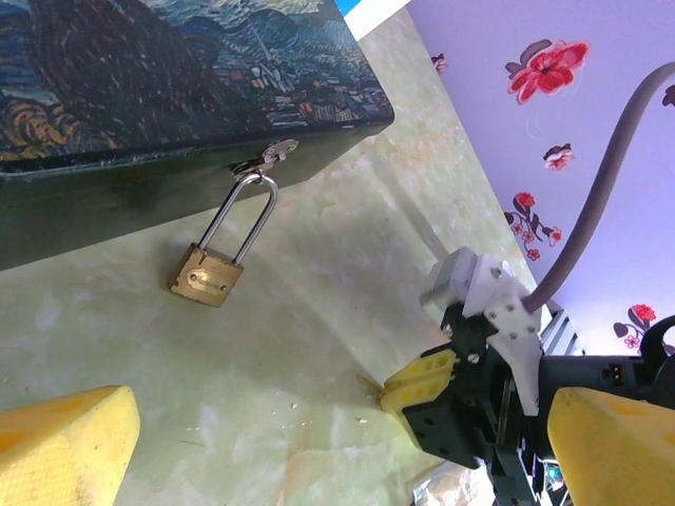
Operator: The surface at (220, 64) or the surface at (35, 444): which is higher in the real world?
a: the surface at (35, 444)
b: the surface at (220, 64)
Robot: a: the surface at (35, 444)
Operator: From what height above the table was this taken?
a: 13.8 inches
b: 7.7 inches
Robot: b: 7.7 inches
